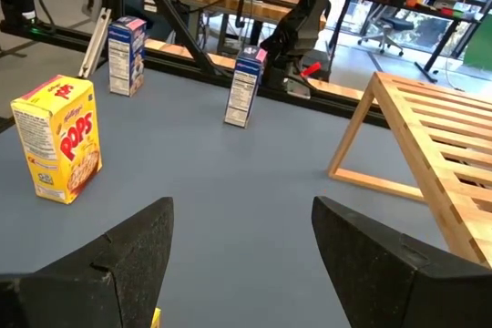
Looking at this image, is the yellow box located at (x=55, y=110) too wide for a gripper whose fingers open to 0.034 metres?

Yes.

With the blue box located at (x=128, y=27) as the destination, does the yellow box located at (x=55, y=110) travel closer to the camera or farther from the camera?

Farther.

In the picture, does the path from the blue box located at (x=128, y=27) to the yellow box located at (x=55, y=110) go down or up?

Down.

To get the blue box located at (x=128, y=27) to the horizontal middle of the wrist-camera image, which way does it need to be moved sideways?

Right.

